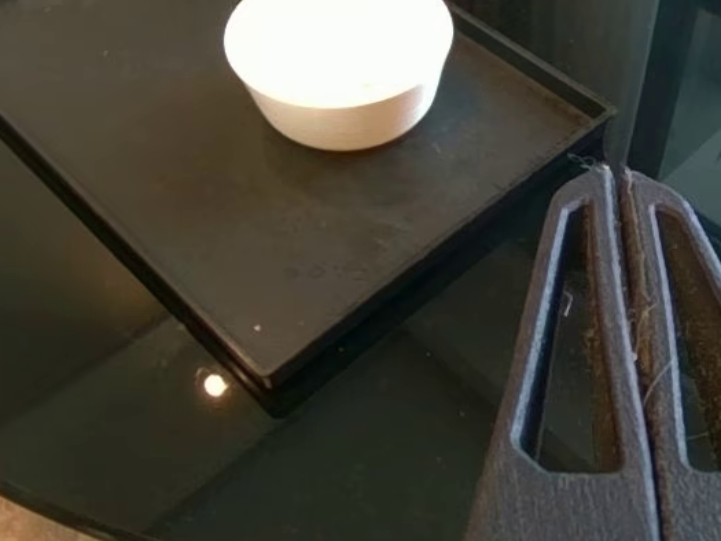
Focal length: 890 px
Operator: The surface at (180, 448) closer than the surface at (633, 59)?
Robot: Yes.
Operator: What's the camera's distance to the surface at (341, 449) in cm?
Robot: Looks like 39.3 centimeters.
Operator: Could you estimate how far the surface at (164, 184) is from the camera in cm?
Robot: 49.3 centimeters, roughly.
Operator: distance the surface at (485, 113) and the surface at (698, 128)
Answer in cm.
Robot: My estimate is 12.6 centimeters.
